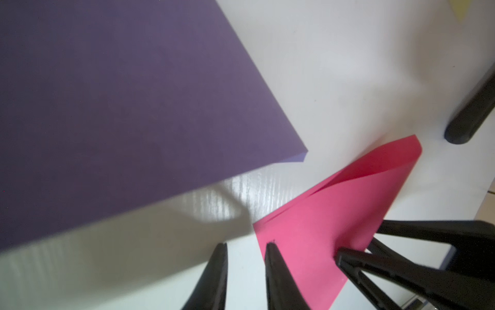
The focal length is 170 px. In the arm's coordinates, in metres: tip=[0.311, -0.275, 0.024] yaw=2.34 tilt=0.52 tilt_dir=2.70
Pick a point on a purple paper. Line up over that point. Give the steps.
Purple paper: at (126, 58)
Spot straight below the gripper: (238, 239)
Gap right in the image ≈ -0.041 m
Gap up in the image ≈ 0.088 m
Image right, in the arm's axes = (cos(yaw), sin(yaw)) = (cos(2.34), sin(2.34)) = (-0.696, 0.718)
Image up, in the arm's axes = (-sin(yaw), cos(yaw)) = (-0.718, -0.696)
Move = gap right × image right + gap up × image up = -0.041 × (-0.696, 0.718) + 0.088 × (-0.718, -0.696) = (-0.035, -0.091) m
Goal = tip + move = (0.311, -0.275) + (-0.035, -0.091) = (0.276, -0.366) m
Distance to move = √((-0.035)² + (-0.091)²) = 0.097 m
Lined up before the move (within 0.02 m)? 0.097 ≥ 0.02, so no
